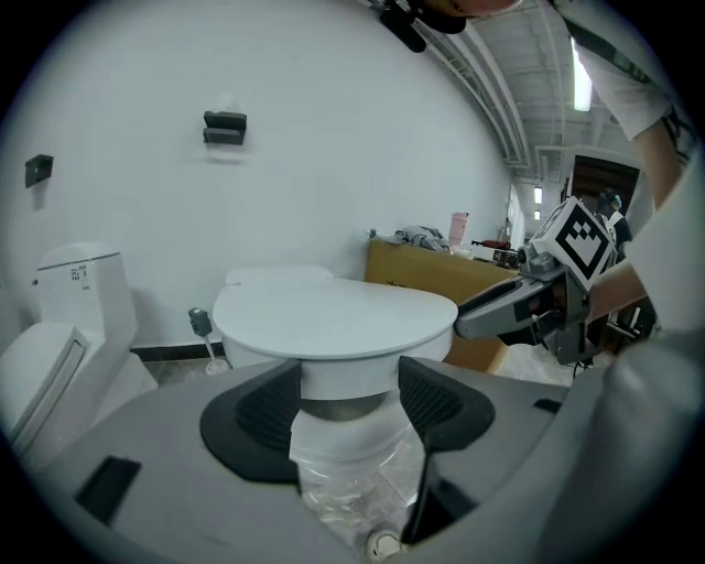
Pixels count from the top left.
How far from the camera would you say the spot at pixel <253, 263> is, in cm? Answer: approximately 71.0 centimeters
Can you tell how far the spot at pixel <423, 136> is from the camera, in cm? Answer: approximately 97.0 centimeters
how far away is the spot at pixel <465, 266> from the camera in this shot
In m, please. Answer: approximately 0.534 meters
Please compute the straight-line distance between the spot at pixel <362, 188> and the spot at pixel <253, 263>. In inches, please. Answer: approximately 27.7 inches
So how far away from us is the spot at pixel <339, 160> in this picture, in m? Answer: approximately 0.756 meters
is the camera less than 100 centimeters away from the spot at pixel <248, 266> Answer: yep
